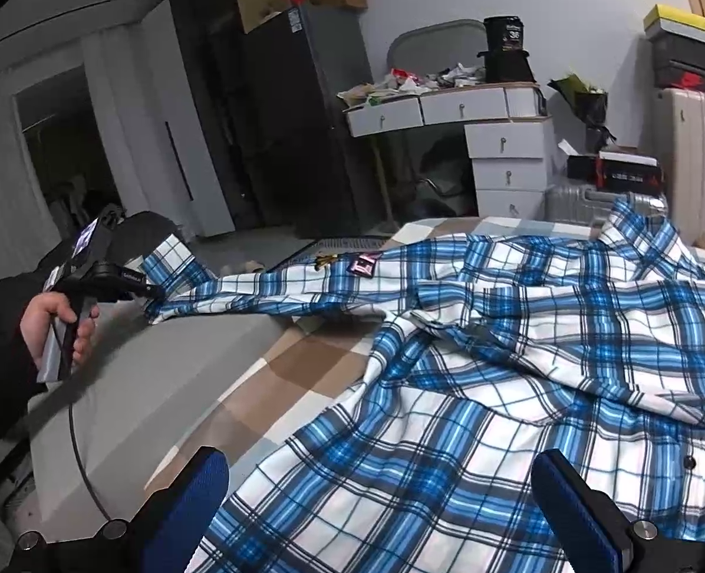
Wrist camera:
How far is the brown checked cover near (306, 360) from me, looking through this camera, in cm? Digits only.

34.8

Guess how far the white drawer desk near (488, 131) is from the lens. Answer in cm. Digits only.

130.9

Checking: how far is point (530, 154) from my camera right now, in cm? Digits only.

125.7

Point (488, 412) is how far from the camera, in cm? Digits only.

23.0

Give the depth of point (358, 256) relative to the camera. Answer in cm. Digits only.

45.2

